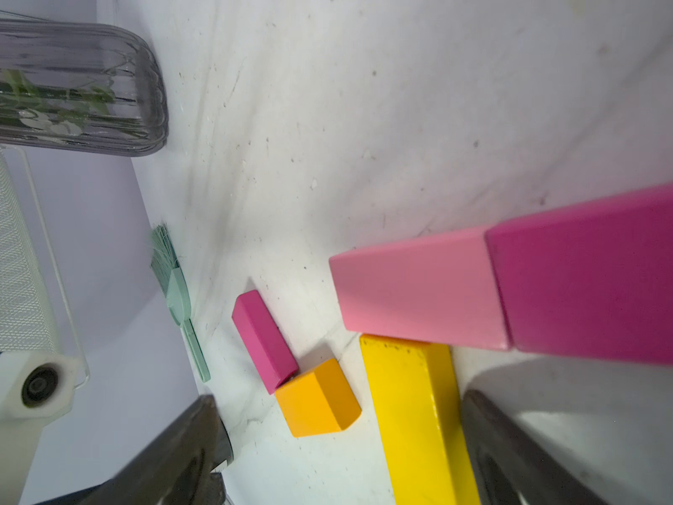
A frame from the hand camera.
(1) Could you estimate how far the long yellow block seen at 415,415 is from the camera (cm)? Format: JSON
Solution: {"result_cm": 9.8}
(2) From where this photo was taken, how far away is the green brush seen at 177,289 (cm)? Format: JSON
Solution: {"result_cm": 36.3}
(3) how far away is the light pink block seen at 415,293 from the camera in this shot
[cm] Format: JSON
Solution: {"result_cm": 8.5}
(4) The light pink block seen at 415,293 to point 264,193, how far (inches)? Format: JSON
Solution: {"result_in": 4.4}
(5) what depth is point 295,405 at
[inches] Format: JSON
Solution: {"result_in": 6.5}
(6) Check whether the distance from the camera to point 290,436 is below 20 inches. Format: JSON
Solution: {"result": true}
